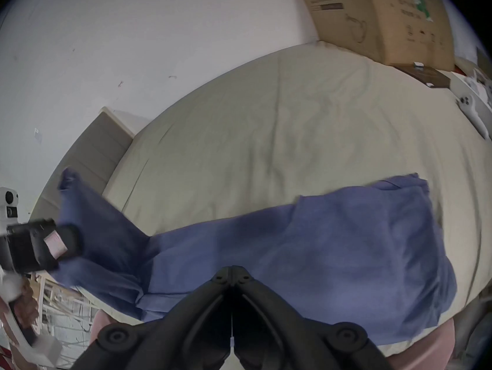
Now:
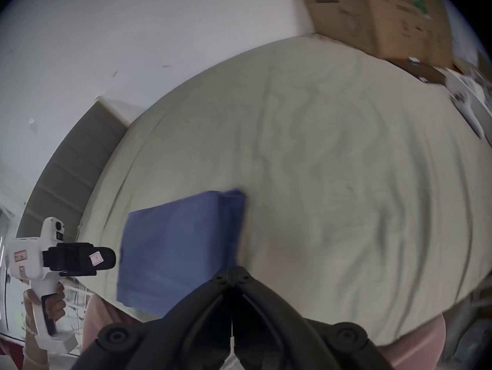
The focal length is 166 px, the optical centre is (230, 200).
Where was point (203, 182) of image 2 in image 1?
[215, 197]
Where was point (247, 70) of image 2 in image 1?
[254, 80]
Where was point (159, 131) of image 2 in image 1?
[166, 143]
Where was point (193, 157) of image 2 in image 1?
[203, 171]
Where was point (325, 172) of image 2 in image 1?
[342, 187]
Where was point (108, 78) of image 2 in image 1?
[113, 89]
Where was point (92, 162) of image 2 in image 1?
[97, 172]
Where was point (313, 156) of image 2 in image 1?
[329, 170]
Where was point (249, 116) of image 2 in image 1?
[259, 128]
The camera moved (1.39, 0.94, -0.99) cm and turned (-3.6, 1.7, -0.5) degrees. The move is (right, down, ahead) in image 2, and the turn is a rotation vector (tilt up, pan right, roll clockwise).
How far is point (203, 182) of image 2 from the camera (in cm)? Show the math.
Match in image 1: (215, 197)
Lens distortion: small
Without the rotation = (215, 197) rotated by (3.6, -1.7, 0.5) degrees = (210, 186)
Shift in x = 210 - 203 = 7 px, too small to triangulate
Estimated depth: about 28.8 cm
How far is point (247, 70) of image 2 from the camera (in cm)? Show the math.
Match in image 1: (254, 80)
Lens distortion: too large to triangulate
Estimated depth: about 48.5 cm
